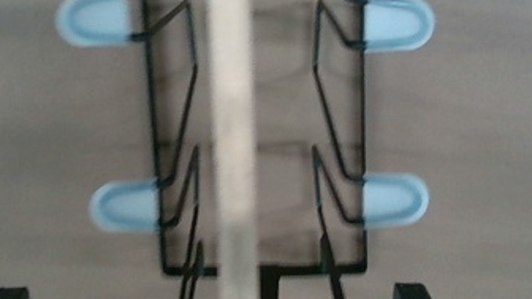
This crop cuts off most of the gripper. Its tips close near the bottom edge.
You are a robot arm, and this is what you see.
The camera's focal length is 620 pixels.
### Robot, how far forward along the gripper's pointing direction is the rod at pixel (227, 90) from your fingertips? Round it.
Close to 0.04 m.

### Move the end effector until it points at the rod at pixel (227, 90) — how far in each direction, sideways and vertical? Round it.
Correction is 0.00 m right and 0.05 m up.

